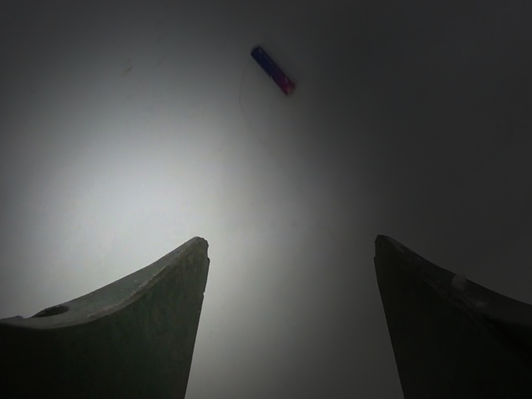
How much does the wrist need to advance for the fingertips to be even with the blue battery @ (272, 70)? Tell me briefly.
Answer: Approximately 16.2 cm.
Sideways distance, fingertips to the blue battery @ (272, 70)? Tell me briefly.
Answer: Roughly 1.4 cm to the left for the blue battery @ (272, 70).
